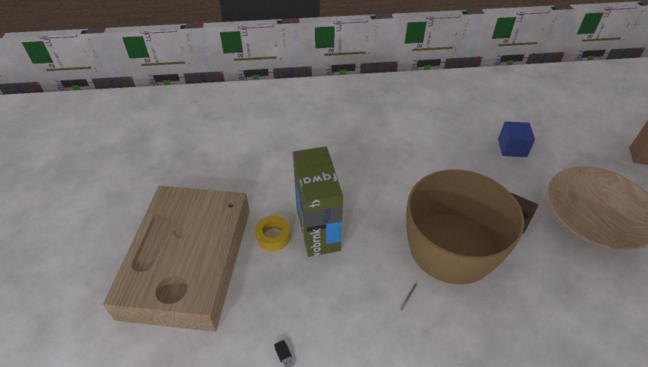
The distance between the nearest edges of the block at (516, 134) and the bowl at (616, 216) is 0.080 m.
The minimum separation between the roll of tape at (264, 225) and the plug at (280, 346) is 0.147 m.
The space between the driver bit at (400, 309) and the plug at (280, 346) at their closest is 0.162 m.
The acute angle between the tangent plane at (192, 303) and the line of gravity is 90°.
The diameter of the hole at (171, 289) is 0.042 m.
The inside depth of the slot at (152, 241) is 0.009 m.
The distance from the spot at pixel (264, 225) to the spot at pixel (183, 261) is 0.136 m.
